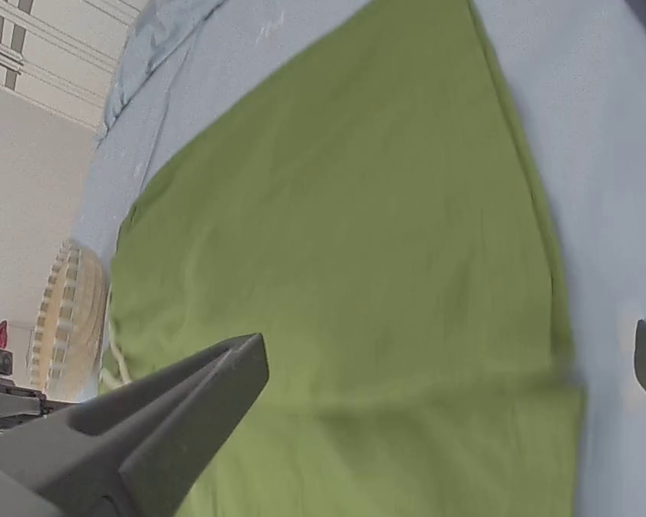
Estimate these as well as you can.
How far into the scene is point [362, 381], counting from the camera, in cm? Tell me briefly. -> Somewhere near 16.2 cm.
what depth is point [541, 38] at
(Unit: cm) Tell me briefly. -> It's about 14.6 cm away.
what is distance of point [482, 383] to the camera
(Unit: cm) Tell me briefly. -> Around 12.9 cm.
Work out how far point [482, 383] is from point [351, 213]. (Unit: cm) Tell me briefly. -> Best guess: 11.1 cm.
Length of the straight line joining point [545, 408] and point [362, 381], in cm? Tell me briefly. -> I get 7.1 cm.
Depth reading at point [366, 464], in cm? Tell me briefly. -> Somewhere near 17.4 cm.
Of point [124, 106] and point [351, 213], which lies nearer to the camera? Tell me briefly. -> Point [351, 213] is closest.
